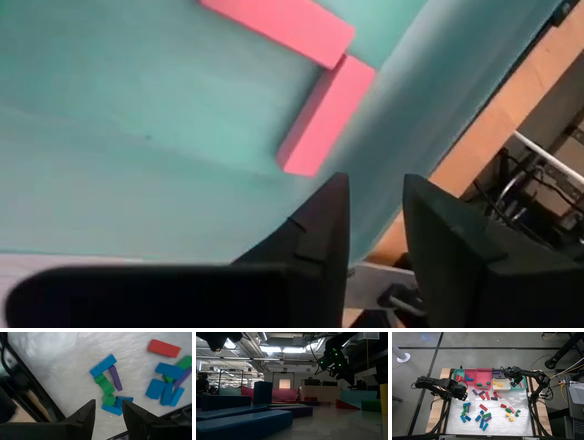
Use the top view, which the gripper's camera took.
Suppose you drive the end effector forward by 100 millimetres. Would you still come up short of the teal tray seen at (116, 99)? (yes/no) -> No
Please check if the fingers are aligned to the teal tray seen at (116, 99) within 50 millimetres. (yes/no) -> No
